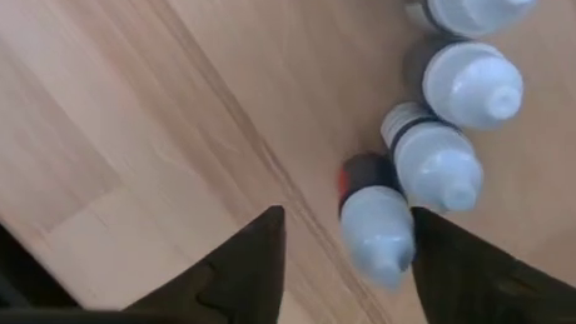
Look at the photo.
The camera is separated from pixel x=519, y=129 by twelve centimetres.
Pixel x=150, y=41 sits twelve centimetres from the camera.
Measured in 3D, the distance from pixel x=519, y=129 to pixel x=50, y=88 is fourteen centimetres.
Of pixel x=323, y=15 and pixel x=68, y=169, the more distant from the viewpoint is pixel x=68, y=169.
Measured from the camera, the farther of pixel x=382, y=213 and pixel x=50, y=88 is pixel x=50, y=88.
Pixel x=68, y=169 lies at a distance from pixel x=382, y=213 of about ten centimetres.
